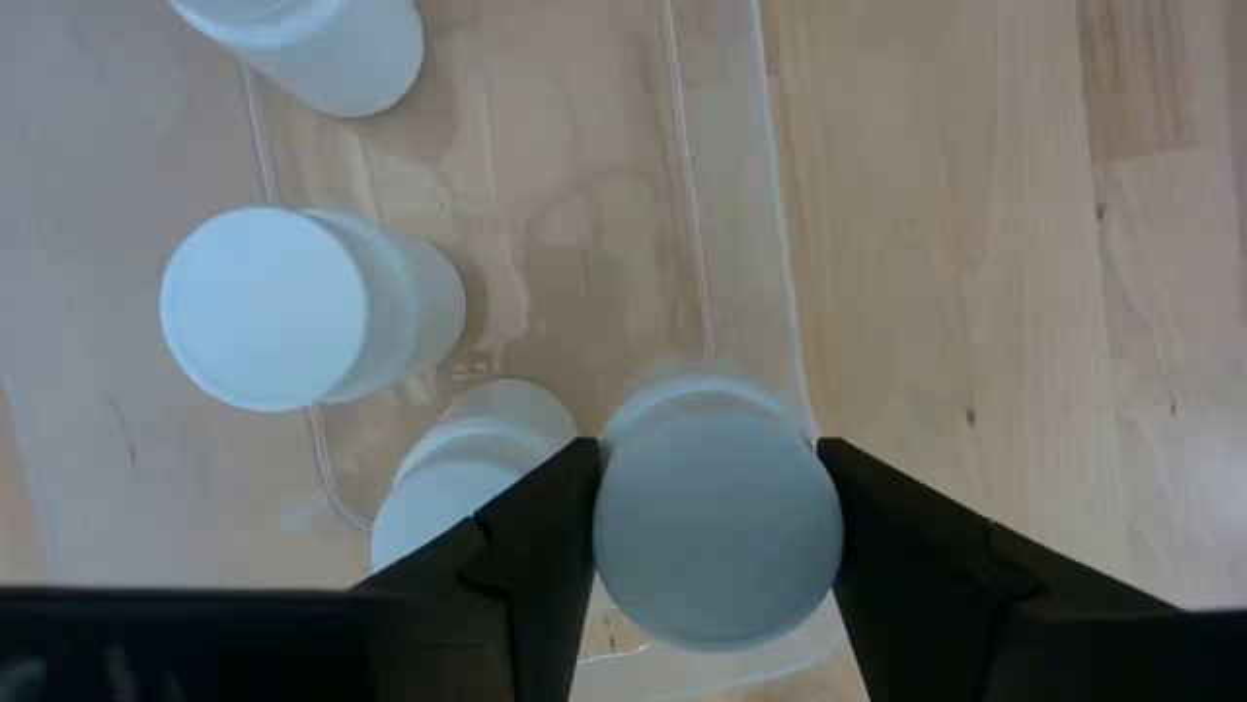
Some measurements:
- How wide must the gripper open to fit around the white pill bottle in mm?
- Approximately 35 millimeters
